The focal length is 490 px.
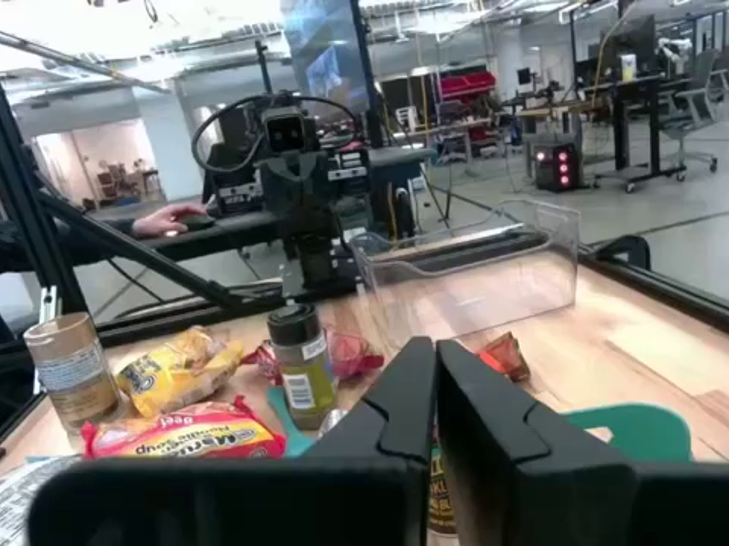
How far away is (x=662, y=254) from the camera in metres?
3.02

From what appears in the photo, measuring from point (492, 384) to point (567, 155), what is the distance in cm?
481.0

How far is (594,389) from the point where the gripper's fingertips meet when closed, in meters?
0.36

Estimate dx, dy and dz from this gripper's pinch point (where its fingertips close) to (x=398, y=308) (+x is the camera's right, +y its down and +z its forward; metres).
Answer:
(0.022, 0.020, 0.429)

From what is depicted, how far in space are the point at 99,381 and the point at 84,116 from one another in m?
4.72

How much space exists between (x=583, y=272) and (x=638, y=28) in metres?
4.42

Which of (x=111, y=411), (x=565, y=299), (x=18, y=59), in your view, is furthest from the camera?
(x=18, y=59)

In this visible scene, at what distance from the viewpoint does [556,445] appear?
2.36 inches

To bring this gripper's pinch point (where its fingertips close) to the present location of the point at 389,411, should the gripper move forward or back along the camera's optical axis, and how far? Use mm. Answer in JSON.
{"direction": "back", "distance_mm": 38}

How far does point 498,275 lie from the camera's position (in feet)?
1.76

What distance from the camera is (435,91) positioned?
4586mm

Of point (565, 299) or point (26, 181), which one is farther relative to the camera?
point (26, 181)

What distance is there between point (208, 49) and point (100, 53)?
0.88 meters

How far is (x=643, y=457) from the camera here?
0.29 m

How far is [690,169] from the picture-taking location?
4.55m

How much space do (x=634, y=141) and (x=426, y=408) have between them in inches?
219.29

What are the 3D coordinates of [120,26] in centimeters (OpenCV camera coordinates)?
(-205.2, -208.5, 426.5)

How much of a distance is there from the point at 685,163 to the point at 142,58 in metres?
5.14

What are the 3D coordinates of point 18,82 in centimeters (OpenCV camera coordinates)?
(-287.9, -159.2, 425.7)

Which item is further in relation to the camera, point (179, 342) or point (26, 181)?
point (26, 181)

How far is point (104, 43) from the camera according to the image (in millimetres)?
4268

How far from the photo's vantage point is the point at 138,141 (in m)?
4.59

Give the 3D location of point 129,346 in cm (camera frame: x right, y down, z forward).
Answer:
(-34.2, 10.8, 73.9)

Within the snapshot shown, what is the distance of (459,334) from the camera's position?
1.826 ft

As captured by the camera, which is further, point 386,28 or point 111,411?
point 386,28

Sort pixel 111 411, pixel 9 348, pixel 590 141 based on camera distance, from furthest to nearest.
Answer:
pixel 590 141
pixel 9 348
pixel 111 411

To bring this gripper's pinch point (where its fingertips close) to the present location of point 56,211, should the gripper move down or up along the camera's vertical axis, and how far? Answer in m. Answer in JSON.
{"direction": "up", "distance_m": 0.102}
